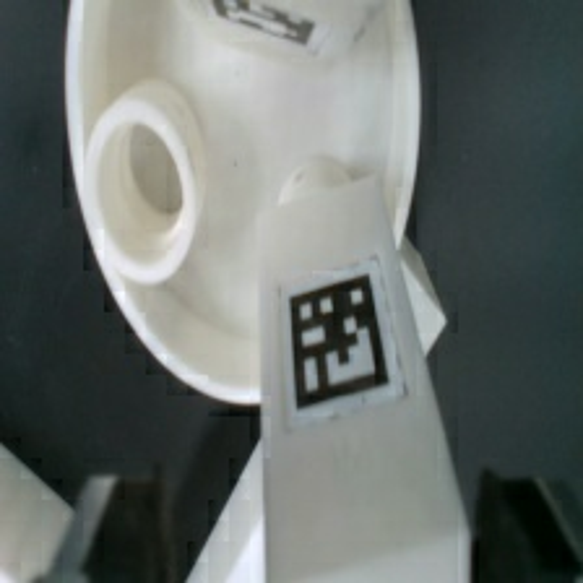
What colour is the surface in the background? The surface in the background is very dark, close to black.
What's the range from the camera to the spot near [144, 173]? Approximately 5.8 inches.
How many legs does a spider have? A spider has eight legs.
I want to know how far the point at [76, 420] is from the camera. Approximately 7.1 inches.
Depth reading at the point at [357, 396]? Approximately 3.4 inches.
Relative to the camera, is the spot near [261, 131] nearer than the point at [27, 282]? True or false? True.
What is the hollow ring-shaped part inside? It is inside the rounded, shallow tray-like piece.
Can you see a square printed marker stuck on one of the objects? Yes, there is one.
